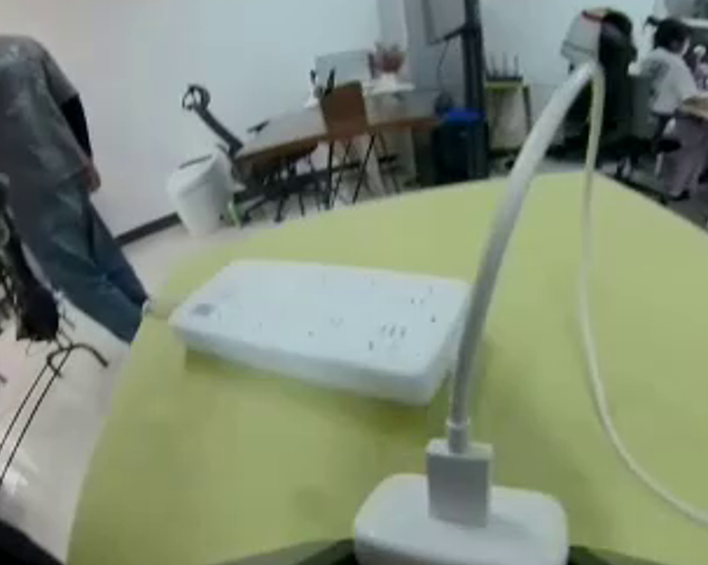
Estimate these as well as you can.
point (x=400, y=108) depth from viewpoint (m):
1.300
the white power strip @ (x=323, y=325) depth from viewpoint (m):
0.213
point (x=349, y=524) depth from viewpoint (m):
0.137
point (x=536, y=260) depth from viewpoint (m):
0.281
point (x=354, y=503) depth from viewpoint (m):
0.146
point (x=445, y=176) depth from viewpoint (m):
2.358
